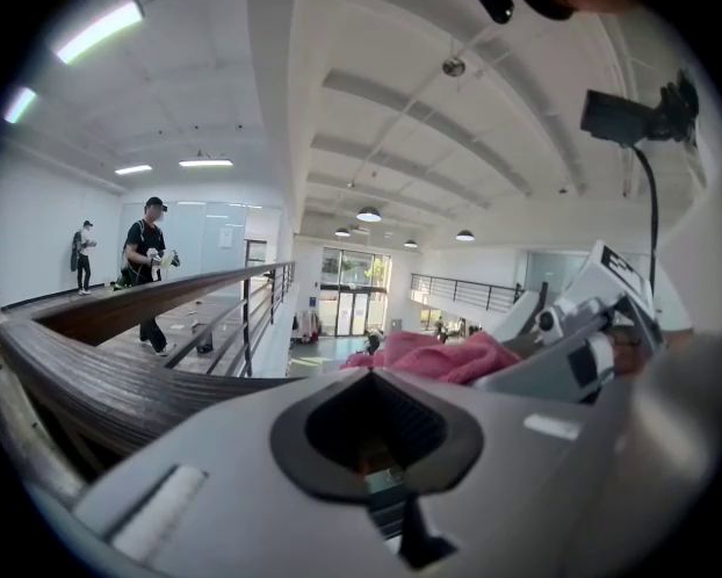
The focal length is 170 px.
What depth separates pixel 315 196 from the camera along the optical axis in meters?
5.59

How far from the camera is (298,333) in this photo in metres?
7.21

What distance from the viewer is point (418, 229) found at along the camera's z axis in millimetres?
7586

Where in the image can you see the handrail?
(108, 377)

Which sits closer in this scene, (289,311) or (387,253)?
(289,311)

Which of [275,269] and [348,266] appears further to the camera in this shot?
[348,266]

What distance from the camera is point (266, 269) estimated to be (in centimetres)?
179.2

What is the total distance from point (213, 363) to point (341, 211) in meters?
6.82

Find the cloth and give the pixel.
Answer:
(440, 355)

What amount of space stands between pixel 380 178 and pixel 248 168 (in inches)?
135.00

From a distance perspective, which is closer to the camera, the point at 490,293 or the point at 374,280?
the point at 490,293

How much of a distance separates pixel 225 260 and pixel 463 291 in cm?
742.3

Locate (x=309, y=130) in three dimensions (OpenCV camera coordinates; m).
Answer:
(-0.979, -2.916, 2.450)

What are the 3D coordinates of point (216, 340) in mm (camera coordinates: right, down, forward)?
(-1822, 669, 1811)

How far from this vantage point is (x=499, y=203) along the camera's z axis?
4301 mm

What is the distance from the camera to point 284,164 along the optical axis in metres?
1.54

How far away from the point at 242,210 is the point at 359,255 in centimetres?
513.2

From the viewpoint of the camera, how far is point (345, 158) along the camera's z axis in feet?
11.41

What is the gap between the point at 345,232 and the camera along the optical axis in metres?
5.83
